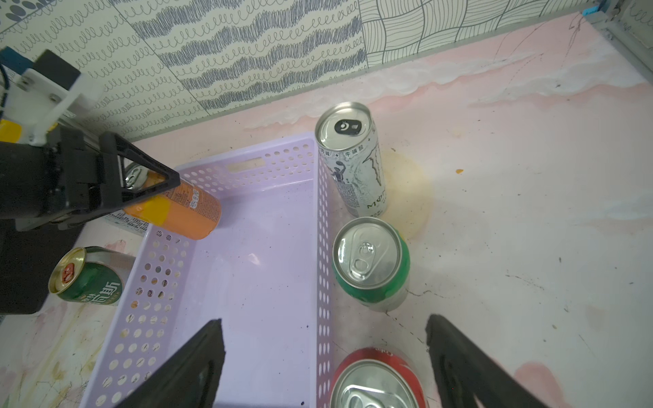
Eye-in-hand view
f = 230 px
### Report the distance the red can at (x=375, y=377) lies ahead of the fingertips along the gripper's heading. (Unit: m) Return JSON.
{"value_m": 0.021}

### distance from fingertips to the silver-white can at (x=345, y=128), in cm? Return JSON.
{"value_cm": 15.9}

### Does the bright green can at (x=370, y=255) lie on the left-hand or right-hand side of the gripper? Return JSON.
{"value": "right"}

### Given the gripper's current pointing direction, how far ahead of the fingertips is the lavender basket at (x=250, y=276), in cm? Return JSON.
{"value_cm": 18.5}

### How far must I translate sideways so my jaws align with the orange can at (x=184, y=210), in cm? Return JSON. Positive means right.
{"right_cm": -18.4}

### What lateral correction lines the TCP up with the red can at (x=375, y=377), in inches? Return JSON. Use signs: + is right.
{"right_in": 1.3}

